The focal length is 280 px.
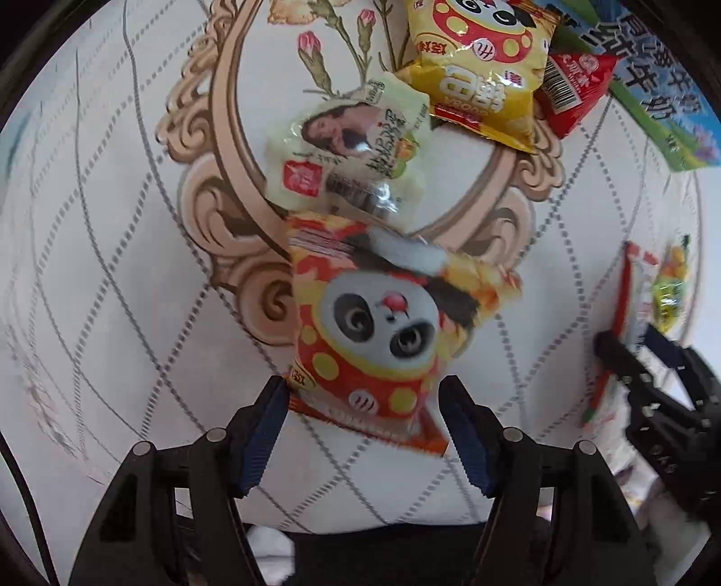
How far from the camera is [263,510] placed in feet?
0.491

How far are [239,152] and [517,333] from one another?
16.6 cm

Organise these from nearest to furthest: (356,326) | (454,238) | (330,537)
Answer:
1. (356,326)
2. (454,238)
3. (330,537)

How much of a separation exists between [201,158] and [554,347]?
0.216 m

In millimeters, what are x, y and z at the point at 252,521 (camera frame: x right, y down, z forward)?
(-82, 164, 151)

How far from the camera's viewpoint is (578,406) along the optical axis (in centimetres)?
14.5

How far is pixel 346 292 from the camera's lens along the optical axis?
87 millimetres

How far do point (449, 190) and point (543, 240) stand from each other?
56mm

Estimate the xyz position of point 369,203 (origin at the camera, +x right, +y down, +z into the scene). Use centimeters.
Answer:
(0.3, -4.1, 10.7)

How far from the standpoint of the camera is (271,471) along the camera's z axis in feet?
0.475

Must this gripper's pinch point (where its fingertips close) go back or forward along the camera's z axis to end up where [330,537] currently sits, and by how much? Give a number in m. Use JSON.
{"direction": "forward", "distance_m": 0.039}

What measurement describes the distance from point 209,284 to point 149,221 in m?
0.049

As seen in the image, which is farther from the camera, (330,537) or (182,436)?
(330,537)

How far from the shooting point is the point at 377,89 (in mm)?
93

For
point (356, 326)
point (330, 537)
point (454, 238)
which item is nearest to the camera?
point (356, 326)

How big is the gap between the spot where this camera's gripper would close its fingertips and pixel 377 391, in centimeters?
3.9

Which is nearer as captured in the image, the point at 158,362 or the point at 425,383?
the point at 425,383

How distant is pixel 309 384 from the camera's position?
3.96 inches

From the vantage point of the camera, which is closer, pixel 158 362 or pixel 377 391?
pixel 377 391

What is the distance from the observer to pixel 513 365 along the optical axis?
132mm

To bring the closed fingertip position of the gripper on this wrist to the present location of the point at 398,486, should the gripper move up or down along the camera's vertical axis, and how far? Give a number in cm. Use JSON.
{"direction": "down", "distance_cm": 8.8}

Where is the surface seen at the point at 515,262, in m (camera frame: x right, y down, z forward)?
(0.075, -0.021, 0.119)

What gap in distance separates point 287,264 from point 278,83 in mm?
96

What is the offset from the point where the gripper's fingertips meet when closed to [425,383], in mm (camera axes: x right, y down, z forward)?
(23, -7, -36)

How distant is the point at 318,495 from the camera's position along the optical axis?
6.10 inches

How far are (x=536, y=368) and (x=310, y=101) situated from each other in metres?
0.187

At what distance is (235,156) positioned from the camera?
109 millimetres
